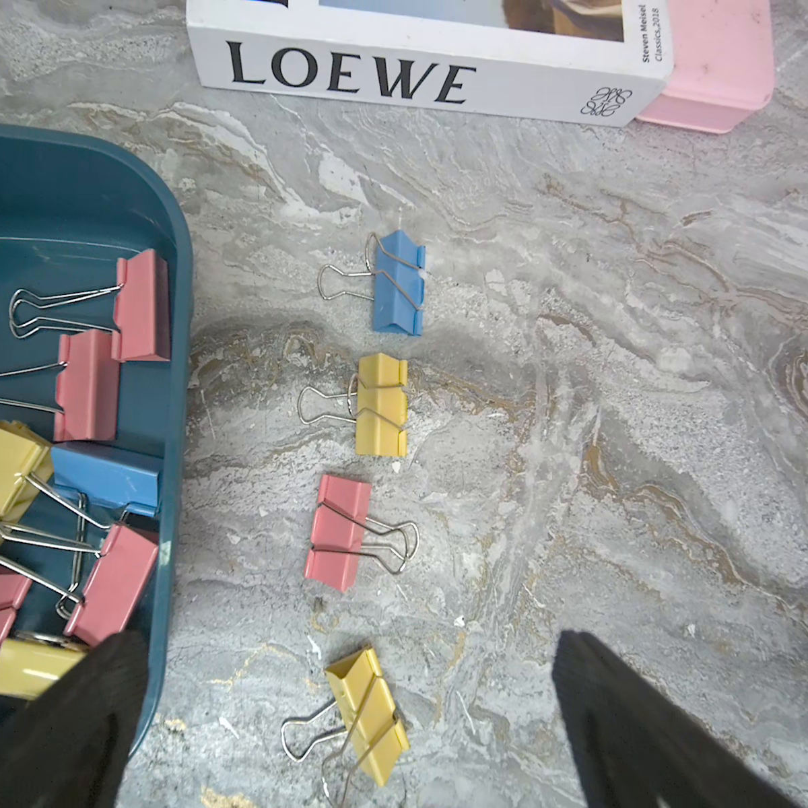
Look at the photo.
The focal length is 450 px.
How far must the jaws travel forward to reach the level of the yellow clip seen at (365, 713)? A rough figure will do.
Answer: That'd be 7 centimetres.
